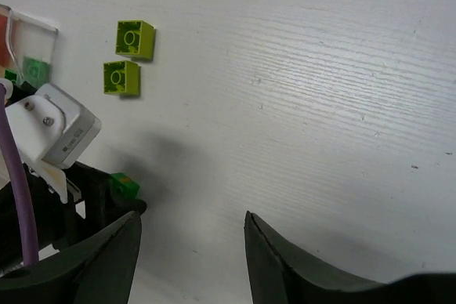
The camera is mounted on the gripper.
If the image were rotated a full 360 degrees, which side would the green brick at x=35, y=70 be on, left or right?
left
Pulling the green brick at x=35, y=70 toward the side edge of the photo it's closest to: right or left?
left
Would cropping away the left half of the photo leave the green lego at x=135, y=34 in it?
no
